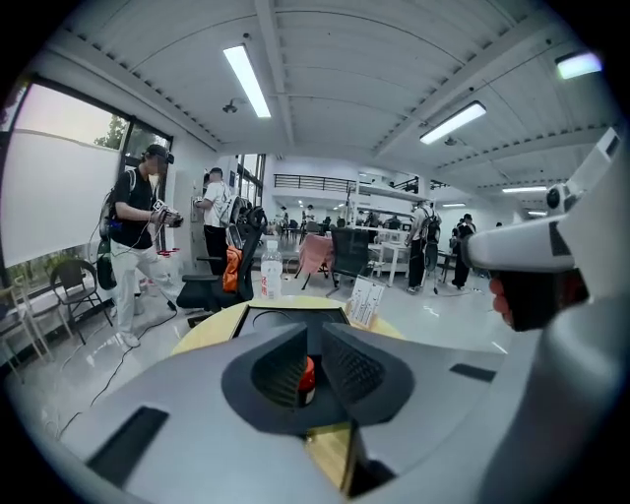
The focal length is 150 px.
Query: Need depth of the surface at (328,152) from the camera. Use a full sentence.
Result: From where the picture was taken, the surface at (328,152) is about 3.013 metres away.
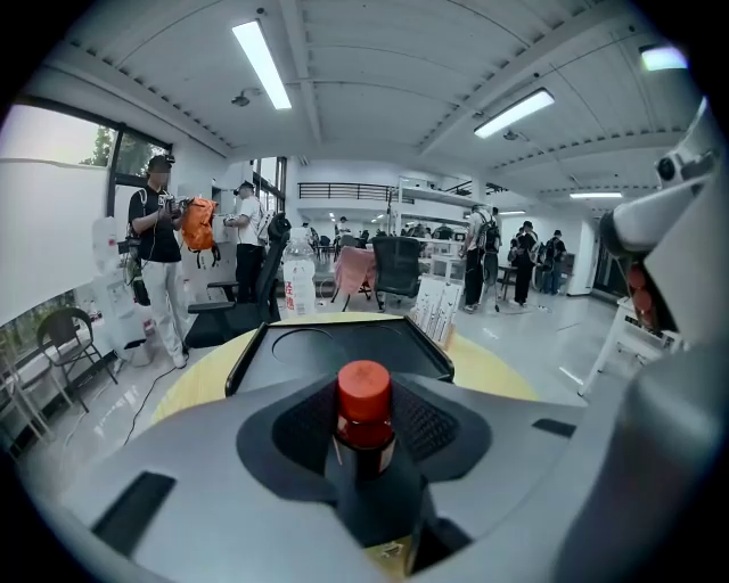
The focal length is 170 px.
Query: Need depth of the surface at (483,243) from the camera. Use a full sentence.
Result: From where the picture was taken, the surface at (483,243) is about 1.895 metres away.
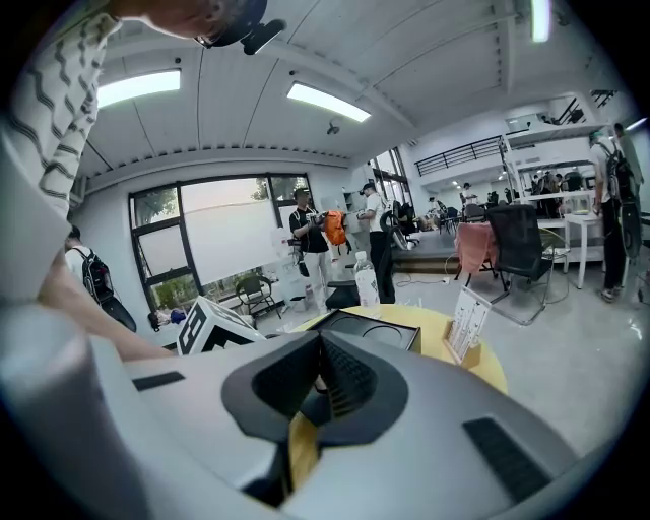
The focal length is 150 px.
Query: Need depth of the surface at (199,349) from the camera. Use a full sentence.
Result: From where the picture was taken, the surface at (199,349) is about 0.103 metres away.
